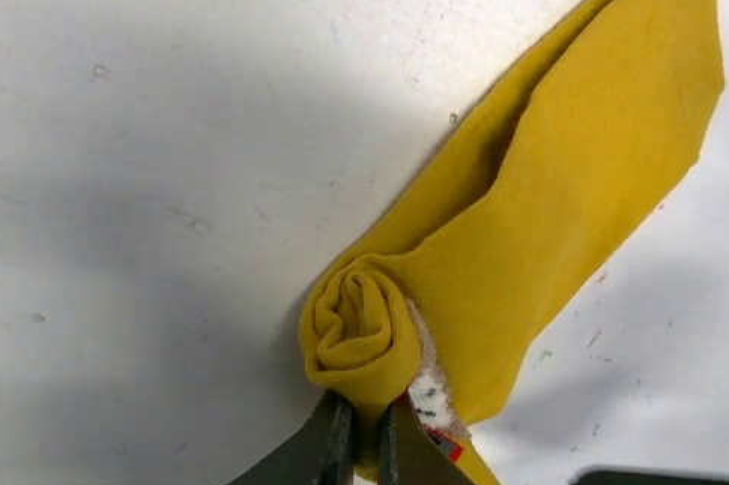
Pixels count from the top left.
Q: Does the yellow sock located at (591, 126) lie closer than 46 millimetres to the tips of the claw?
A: No
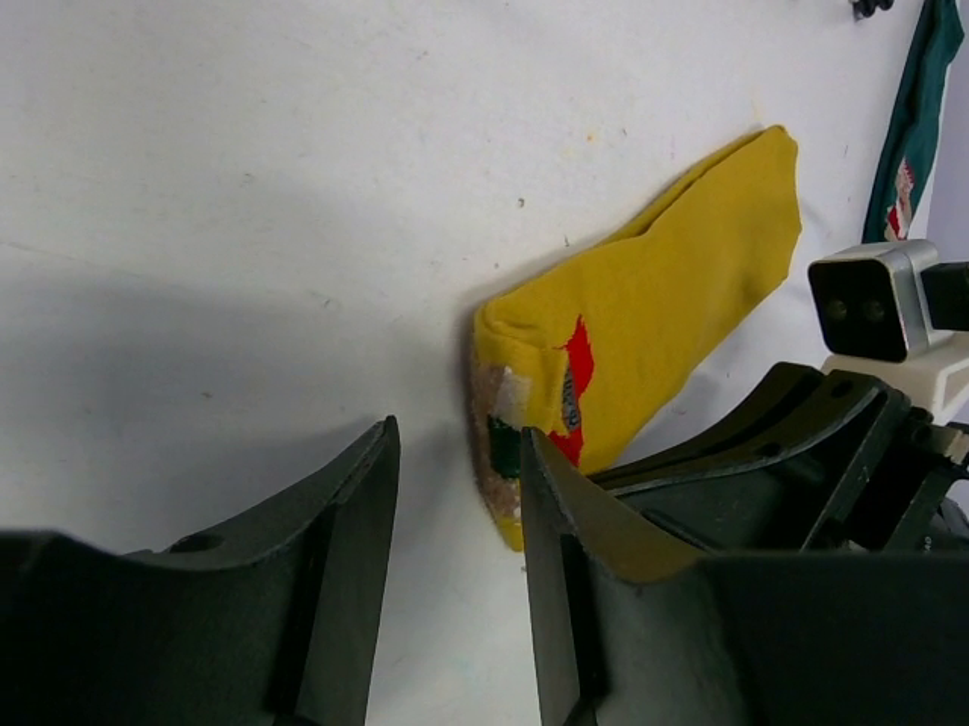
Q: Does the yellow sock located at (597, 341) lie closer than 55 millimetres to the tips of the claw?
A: No
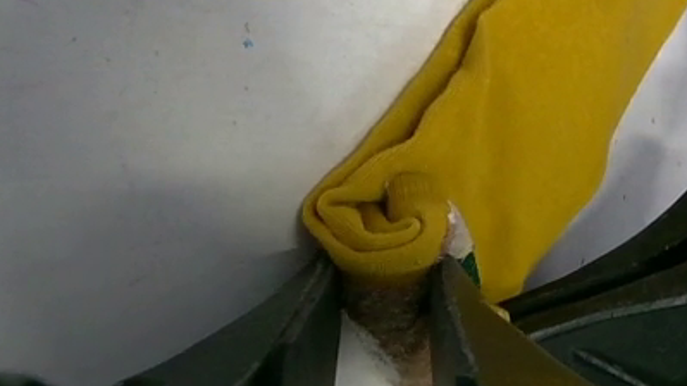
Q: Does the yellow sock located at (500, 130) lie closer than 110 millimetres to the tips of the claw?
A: Yes
